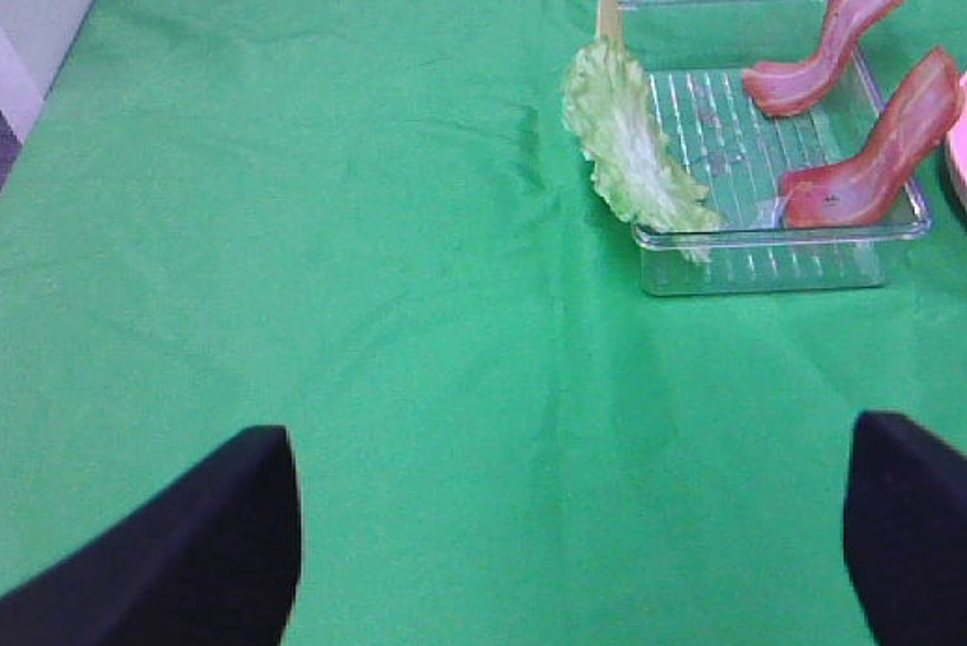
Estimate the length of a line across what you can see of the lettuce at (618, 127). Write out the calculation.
Physical size ≈ 9.6 cm
Opposite edges: (577, 52), (675, 231)
Size in the image = sqrt((675 - 577)^2 + (231 - 52)^2) = 204 px
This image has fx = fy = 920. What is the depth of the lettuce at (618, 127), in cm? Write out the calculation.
Distance = focal length * physical size / size in the image = 920 * 9.6 / 204 = 43.3 cm
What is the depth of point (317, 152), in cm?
52.0
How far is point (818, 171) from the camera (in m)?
0.492
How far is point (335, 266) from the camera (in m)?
0.465
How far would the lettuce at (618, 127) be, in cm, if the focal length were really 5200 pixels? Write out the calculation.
Distance = focal length * physical size / size in the image = 5200 * 9.6 / 204 = 244.7 cm
